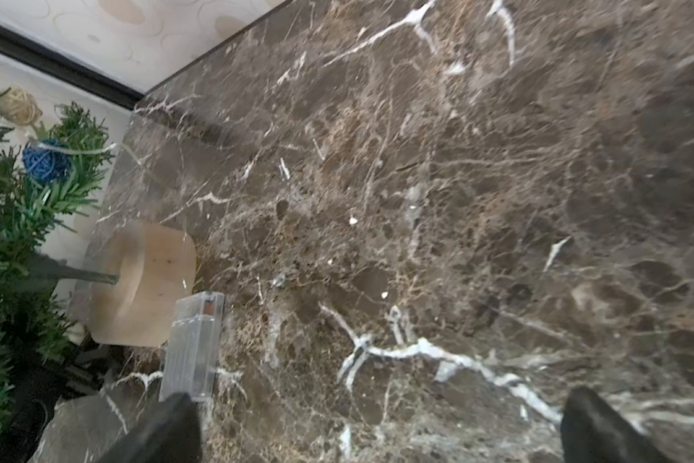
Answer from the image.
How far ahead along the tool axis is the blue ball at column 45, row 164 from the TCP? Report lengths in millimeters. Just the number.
201
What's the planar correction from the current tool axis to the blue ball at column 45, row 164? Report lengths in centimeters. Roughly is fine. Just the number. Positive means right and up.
-24, -4
